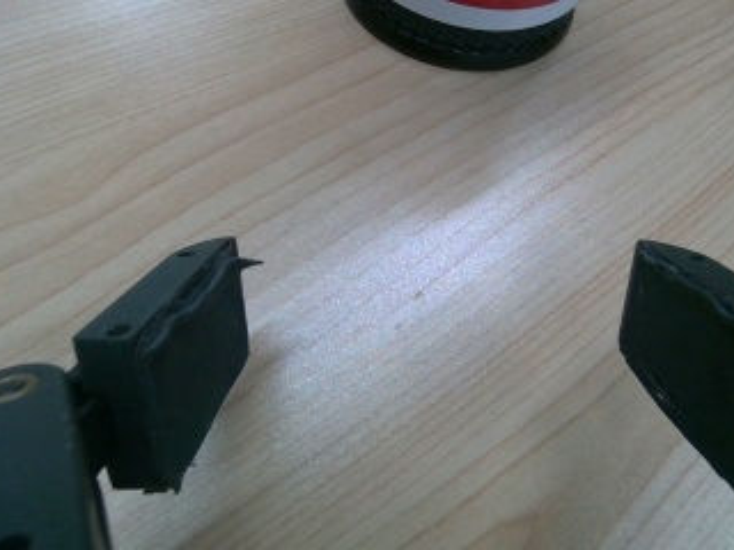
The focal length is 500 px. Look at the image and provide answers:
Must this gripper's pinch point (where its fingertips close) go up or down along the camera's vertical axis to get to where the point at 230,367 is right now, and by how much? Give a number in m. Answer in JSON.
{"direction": "down", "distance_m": 0.022}

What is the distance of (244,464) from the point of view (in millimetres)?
106

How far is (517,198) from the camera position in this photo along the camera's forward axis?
5.44 inches

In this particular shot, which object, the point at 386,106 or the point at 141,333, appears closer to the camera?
the point at 141,333

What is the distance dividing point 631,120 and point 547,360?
8.9 centimetres

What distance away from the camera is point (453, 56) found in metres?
0.154

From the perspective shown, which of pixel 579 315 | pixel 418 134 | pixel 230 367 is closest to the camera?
pixel 230 367

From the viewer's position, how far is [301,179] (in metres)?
0.137

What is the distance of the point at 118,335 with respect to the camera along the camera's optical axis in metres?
0.070

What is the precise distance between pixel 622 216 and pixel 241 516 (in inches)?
4.85

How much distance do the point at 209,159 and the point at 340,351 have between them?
65 mm

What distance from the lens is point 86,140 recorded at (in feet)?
0.455

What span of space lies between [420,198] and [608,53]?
0.094 meters

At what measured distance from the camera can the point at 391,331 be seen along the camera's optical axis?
0.393ft

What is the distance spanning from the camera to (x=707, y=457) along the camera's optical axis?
0.074 m

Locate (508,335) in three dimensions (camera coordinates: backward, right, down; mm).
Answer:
(-120, 35, 15)

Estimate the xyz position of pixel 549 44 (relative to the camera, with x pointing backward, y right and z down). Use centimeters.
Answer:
(-15.9, 6.0, -7.6)

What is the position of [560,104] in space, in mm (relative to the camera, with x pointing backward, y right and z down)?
(-155, 62, -55)

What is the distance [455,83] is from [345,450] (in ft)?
0.375

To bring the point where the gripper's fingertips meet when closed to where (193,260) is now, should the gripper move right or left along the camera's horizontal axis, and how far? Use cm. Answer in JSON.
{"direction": "left", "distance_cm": 4.2}

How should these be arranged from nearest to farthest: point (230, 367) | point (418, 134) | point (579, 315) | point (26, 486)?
point (26, 486) < point (230, 367) < point (579, 315) < point (418, 134)

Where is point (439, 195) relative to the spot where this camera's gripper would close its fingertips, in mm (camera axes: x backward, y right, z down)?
(-30, 7, -17)

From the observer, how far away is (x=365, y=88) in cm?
15.3

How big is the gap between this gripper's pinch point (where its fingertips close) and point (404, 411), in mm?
36

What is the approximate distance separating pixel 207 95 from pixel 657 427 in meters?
0.149

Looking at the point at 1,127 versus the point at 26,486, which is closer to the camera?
the point at 26,486

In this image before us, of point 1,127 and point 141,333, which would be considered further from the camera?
point 1,127
